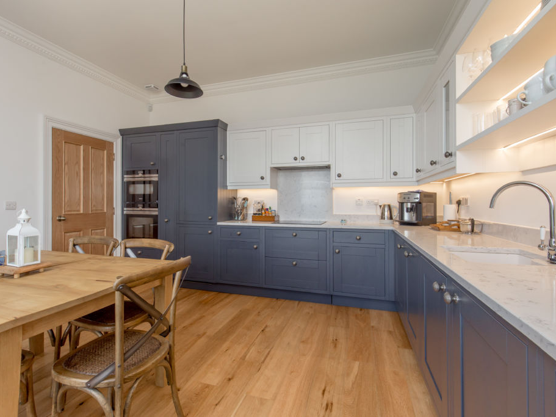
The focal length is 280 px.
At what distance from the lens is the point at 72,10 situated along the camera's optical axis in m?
2.61

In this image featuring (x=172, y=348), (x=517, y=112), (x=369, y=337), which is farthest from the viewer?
(x=369, y=337)

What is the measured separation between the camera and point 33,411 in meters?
1.36

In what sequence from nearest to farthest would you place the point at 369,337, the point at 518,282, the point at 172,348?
the point at 518,282
the point at 172,348
the point at 369,337

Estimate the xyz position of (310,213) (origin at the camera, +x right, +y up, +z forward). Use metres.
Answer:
(0.44, -0.08, 3.90)

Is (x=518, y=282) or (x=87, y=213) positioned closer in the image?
(x=518, y=282)

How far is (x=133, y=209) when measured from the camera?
403 cm

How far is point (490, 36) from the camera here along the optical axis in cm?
173

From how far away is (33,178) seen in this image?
300 centimetres

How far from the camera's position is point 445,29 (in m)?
2.98

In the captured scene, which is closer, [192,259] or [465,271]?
[465,271]

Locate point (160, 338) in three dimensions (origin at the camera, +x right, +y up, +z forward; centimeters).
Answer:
(-62, -69, 147)

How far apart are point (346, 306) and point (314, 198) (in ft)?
4.69

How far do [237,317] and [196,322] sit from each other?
0.40m

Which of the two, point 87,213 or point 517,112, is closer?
point 517,112

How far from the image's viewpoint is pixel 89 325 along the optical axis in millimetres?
1575

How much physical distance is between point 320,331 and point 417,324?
935 mm

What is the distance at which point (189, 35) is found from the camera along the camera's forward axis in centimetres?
303

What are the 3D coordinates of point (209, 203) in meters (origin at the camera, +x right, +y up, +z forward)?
(-0.91, 0.06, 3.67)

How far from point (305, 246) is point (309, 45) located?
2337 millimetres

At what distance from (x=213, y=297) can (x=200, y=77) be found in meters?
3.07

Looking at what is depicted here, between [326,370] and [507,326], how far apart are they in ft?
4.82

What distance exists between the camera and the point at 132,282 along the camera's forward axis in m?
1.11
